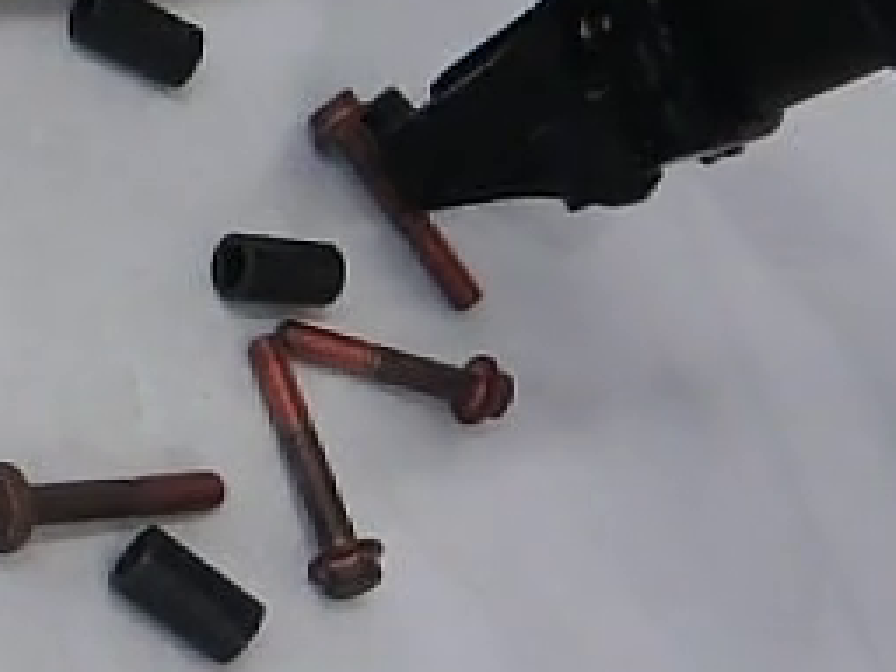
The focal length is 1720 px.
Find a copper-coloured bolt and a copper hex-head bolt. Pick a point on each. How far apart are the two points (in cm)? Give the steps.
Copper-coloured bolt: at (474, 386), depth ≈ 47.6 cm
Copper hex-head bolt: at (341, 131), depth ≈ 49.3 cm
Difference in the image plane ≈ 8.2 cm
Depth difference = 49.3 - 47.6 = 1.7 cm
Straight-line distance = √(difference in the image plane² + depth difference²) = √(8.2² + 1.7²) = 8.4 cm
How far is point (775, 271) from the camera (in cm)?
60.9
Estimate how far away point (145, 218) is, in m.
0.451
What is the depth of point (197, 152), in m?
0.472
